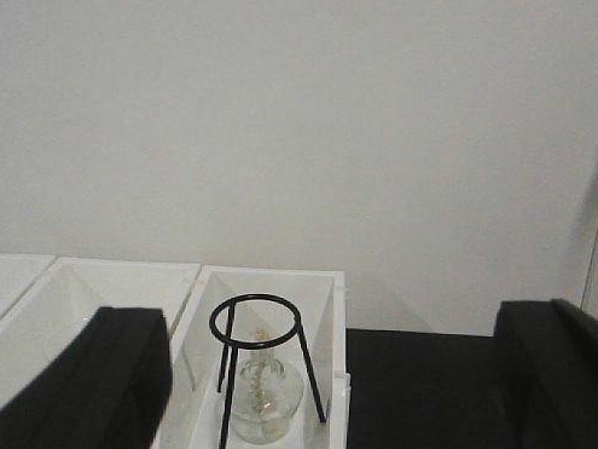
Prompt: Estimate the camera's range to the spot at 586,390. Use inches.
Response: 3.4 in

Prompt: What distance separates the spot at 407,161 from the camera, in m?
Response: 0.669 m

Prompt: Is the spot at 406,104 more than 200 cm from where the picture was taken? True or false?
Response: False

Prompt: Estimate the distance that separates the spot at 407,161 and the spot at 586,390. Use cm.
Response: 59.6 cm

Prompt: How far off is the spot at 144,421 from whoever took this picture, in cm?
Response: 10.1 cm

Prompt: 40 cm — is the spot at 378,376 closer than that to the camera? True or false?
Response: False

